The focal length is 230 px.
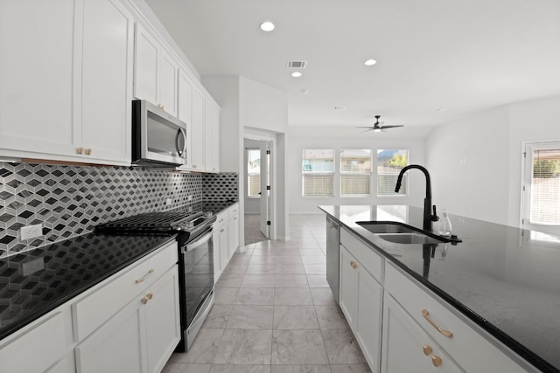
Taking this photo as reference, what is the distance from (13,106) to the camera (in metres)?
0.91

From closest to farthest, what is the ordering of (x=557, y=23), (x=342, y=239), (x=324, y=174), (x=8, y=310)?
1. (x=8, y=310)
2. (x=342, y=239)
3. (x=557, y=23)
4. (x=324, y=174)

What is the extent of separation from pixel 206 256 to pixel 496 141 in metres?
7.23

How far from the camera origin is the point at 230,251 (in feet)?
11.0

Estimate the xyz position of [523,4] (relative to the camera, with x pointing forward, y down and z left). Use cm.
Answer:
(232, -182, -244)

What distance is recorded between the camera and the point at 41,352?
0.72 metres

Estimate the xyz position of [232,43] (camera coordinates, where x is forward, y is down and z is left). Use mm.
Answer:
(3020, -1868, 621)

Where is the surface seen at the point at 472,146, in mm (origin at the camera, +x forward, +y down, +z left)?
(6414, -1113, -5336)

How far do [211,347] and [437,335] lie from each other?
164cm

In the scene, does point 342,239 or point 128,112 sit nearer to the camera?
point 128,112

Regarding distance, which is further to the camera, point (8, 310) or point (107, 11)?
point (107, 11)

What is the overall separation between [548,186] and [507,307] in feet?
22.2

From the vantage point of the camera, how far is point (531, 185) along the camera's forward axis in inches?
205

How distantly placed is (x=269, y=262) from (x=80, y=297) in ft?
9.58

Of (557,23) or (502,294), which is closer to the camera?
(502,294)

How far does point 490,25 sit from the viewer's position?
2.65 m

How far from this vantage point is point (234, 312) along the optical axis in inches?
90.0

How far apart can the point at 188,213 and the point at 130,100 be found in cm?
117

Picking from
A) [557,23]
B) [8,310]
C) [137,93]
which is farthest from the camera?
[557,23]

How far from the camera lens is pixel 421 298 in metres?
0.93

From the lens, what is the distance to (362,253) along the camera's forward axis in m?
1.57

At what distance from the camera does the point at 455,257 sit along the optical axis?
108 centimetres

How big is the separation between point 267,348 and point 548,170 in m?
6.94
